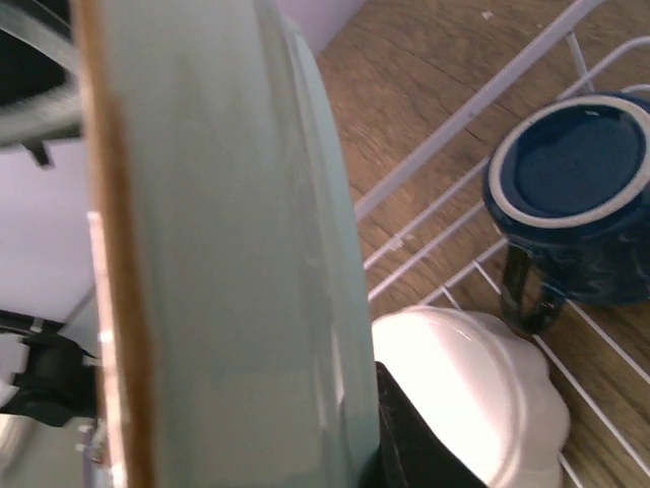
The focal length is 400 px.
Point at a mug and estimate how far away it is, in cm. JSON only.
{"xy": [567, 190], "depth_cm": 18.0}
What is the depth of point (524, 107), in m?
0.324
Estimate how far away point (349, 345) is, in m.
0.074
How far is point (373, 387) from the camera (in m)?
0.075
